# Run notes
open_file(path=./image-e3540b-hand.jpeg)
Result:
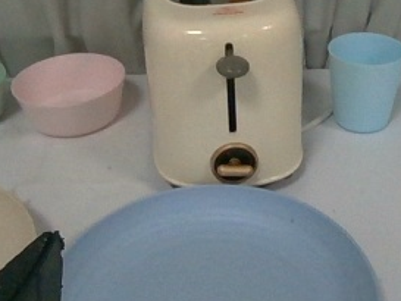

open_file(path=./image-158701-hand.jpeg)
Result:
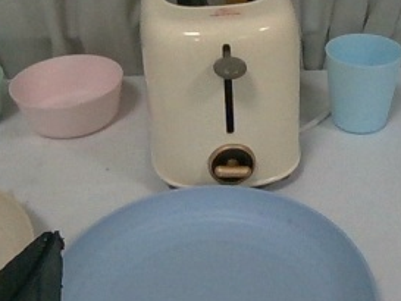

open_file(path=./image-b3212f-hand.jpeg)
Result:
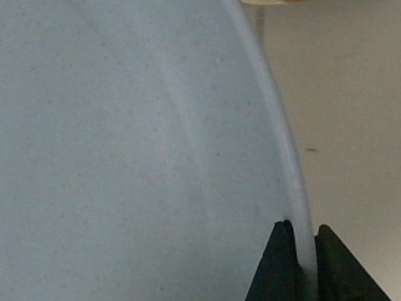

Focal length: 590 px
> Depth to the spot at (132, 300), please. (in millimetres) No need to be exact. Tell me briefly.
Roughly 128 millimeters from the viewpoint.
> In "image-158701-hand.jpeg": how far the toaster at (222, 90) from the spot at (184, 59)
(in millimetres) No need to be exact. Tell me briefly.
Around 38 millimeters.
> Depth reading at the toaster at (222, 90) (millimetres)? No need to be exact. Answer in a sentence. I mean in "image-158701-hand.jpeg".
I'd say 453 millimeters.
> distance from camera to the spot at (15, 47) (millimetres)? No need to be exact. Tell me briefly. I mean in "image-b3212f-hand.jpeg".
135 millimeters from the camera.
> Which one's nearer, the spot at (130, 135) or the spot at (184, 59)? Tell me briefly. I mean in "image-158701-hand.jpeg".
Looks like the spot at (184, 59).
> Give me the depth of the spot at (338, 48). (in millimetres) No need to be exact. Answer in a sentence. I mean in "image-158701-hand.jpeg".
The spot at (338, 48) sits about 604 millimeters away.
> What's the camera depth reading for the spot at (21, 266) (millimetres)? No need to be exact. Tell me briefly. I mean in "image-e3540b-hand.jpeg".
89 millimeters or so.
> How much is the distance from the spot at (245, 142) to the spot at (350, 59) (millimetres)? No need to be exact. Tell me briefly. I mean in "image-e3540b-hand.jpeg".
Roughly 197 millimeters.
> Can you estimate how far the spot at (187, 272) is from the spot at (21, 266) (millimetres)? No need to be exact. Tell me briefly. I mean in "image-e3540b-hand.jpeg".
About 362 millimeters, straight-line.
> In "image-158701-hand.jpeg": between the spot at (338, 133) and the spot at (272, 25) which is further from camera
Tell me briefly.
Farther: the spot at (338, 133)
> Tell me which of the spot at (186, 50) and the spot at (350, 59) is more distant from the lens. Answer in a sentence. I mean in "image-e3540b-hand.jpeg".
It would be the spot at (350, 59).
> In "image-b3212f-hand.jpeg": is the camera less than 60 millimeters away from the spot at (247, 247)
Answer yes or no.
no
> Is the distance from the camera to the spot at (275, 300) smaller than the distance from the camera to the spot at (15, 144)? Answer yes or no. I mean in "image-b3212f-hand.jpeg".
yes
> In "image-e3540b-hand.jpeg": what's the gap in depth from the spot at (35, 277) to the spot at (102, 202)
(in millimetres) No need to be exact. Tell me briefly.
Something like 441 millimeters.
